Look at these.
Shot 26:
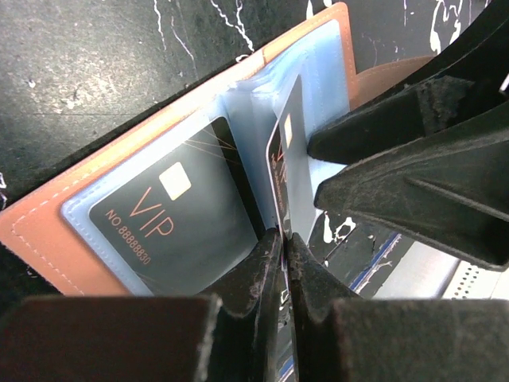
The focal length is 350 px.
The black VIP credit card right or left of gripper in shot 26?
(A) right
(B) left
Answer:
B
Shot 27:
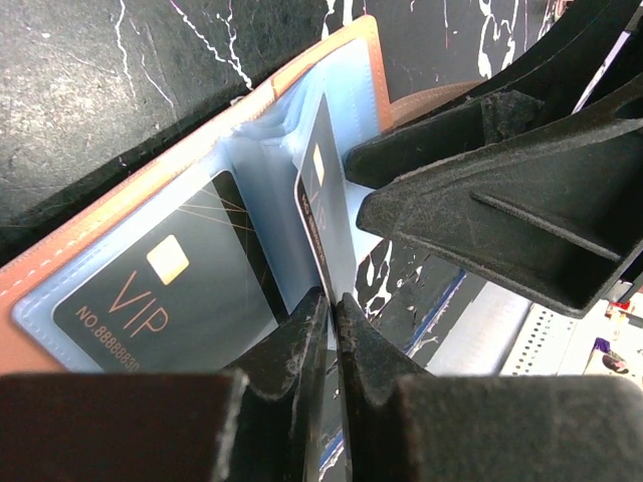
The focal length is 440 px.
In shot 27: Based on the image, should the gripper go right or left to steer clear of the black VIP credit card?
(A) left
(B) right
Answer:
B
